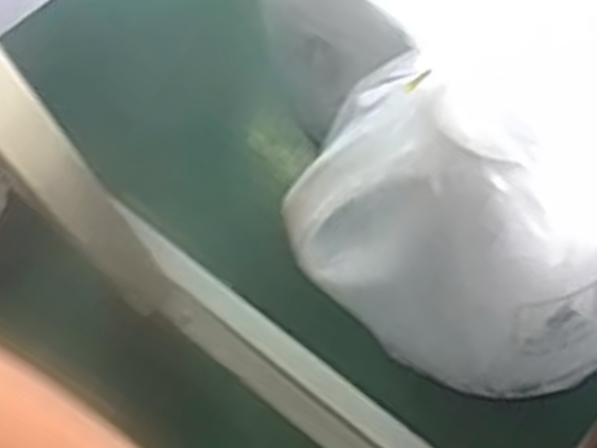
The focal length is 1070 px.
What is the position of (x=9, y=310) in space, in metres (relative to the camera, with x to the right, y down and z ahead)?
(-0.193, 0.057, 0.749)

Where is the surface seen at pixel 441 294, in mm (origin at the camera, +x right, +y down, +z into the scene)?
(75, 36, 556)

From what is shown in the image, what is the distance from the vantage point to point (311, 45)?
63.3 cm

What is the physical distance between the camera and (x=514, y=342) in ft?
1.905

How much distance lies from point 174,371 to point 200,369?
1.8 centimetres

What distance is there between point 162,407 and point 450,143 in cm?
36.0

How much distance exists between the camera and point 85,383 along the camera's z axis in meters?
0.755

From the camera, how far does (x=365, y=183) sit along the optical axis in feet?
1.629

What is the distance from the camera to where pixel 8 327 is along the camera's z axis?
749 mm

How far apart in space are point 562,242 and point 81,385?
38.2 centimetres

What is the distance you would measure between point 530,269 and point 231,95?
1.908 ft

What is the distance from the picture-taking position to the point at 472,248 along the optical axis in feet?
1.698

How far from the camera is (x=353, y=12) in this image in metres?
0.579

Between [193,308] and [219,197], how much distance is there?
30.7 centimetres

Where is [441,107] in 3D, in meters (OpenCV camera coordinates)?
(0.064, -0.052, 0.470)

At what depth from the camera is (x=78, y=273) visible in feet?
2.483

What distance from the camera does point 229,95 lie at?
105.3 cm
